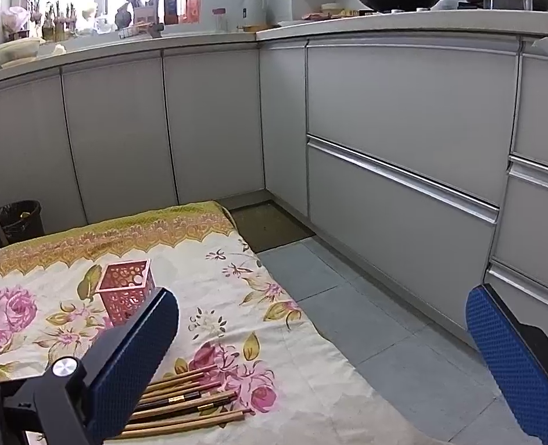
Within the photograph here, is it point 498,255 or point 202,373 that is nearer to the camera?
point 202,373

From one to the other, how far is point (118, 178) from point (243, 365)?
1107 mm

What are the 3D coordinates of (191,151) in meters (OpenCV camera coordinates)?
(-0.343, -0.285, 1.425)

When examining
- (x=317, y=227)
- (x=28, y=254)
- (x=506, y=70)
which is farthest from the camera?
(x=317, y=227)

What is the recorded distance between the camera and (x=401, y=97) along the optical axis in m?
0.751

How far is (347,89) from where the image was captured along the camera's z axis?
926 mm

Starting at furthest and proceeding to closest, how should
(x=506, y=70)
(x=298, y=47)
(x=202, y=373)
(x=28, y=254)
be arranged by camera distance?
1. (x=298, y=47)
2. (x=28, y=254)
3. (x=506, y=70)
4. (x=202, y=373)

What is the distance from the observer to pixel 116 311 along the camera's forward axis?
475mm

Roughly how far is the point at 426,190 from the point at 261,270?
0.412m

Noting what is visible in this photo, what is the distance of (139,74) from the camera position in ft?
3.960

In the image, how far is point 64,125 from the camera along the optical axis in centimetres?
114.8

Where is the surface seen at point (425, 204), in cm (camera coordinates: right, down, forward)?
(34.7, -3.8, 77.4)

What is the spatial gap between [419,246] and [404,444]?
58.8 centimetres

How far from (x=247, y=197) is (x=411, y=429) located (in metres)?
1.374

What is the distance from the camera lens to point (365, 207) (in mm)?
993

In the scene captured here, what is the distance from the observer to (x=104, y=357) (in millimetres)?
81

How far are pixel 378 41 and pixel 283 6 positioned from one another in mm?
1104

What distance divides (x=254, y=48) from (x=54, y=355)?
131.2 centimetres

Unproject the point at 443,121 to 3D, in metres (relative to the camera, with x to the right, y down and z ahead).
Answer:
(0.347, -0.208, 0.660)

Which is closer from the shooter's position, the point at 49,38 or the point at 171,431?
the point at 171,431

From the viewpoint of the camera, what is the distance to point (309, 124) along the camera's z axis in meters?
1.154

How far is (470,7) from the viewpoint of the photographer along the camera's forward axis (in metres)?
0.695

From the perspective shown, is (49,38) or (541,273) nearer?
(541,273)
